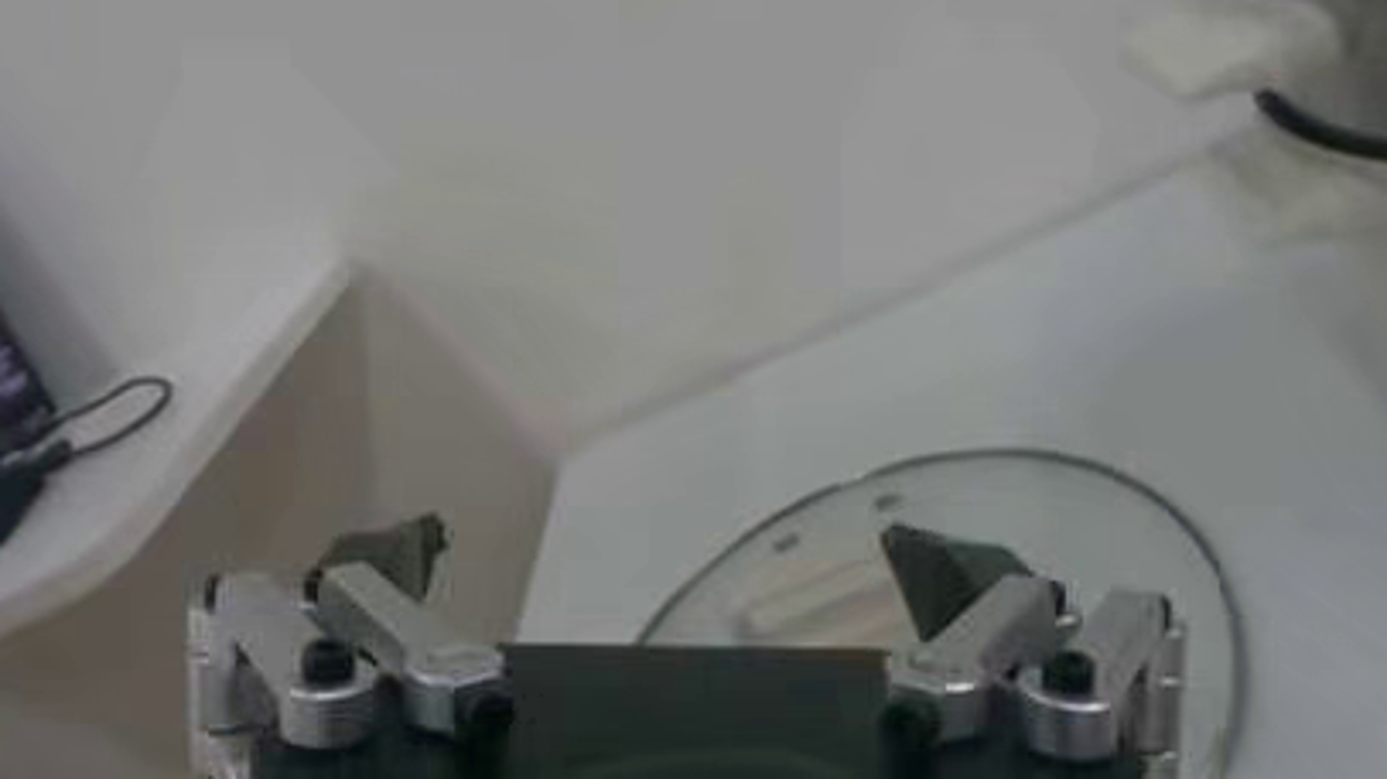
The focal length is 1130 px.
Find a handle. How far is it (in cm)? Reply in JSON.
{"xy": [1228, 39], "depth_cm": 34.8}
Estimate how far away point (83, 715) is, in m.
0.98
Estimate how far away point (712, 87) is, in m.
0.72
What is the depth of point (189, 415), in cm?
61.3
